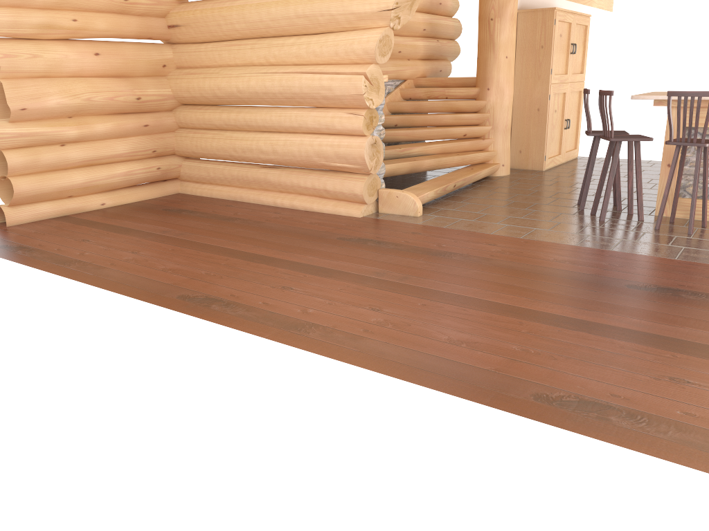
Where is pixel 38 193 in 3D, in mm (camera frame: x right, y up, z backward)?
(-3556, 806, -6909)

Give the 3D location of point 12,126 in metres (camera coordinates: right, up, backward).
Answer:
(-3.67, 1.50, -6.59)

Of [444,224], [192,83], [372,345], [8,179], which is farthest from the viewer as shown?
[192,83]

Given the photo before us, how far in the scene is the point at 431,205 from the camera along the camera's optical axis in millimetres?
7398

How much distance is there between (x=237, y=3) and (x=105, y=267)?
3.74 metres

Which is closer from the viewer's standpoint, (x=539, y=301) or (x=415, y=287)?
(x=539, y=301)

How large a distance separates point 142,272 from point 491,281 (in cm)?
281

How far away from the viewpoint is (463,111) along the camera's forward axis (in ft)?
30.2

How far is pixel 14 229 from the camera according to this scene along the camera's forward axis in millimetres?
6596

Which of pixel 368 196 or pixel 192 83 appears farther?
pixel 192 83

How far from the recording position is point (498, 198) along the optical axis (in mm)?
7717

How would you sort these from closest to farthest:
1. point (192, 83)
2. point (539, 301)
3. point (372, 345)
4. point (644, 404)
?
point (644, 404) < point (372, 345) < point (539, 301) < point (192, 83)

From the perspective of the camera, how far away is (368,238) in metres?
5.94

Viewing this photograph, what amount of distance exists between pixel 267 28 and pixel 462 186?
10.4 feet

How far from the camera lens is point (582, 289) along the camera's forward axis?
175 inches

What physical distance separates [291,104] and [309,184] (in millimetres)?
940

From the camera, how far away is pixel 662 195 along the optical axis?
21.5 ft

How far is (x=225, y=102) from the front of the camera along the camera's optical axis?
302 inches

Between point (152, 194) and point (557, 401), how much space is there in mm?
6564

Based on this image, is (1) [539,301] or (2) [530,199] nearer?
(1) [539,301]

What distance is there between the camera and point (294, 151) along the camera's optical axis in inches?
281

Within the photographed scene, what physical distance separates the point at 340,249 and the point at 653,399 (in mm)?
3186

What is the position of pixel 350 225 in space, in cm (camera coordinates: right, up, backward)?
(-4, 43, -650)
